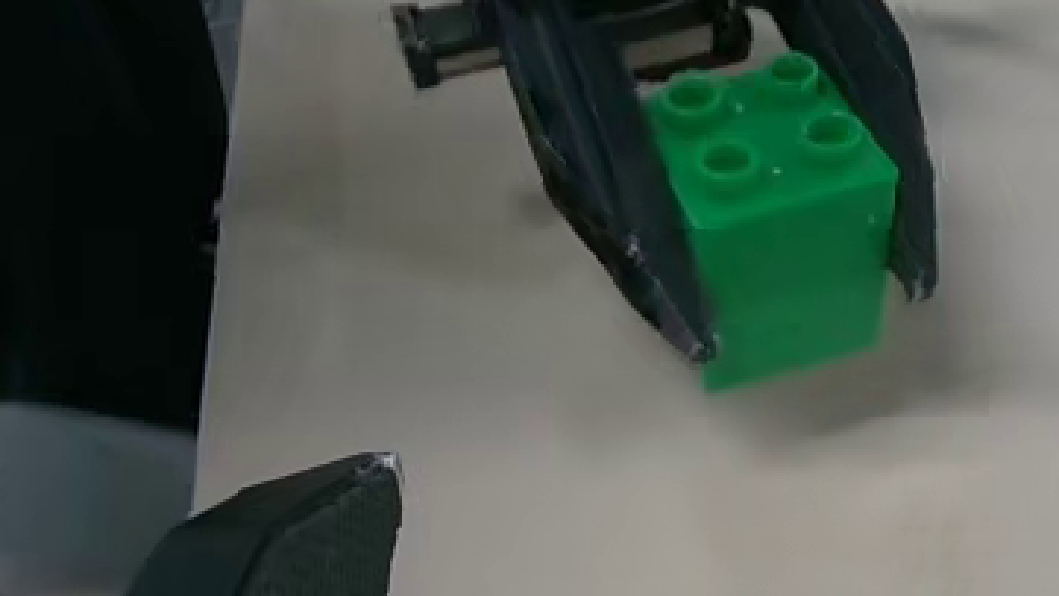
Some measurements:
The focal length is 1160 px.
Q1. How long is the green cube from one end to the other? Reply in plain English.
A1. I make the green cube about 5.0 cm.

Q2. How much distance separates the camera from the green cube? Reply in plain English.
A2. Roughly 17.6 cm.

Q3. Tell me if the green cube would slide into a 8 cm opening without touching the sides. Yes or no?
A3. Yes.

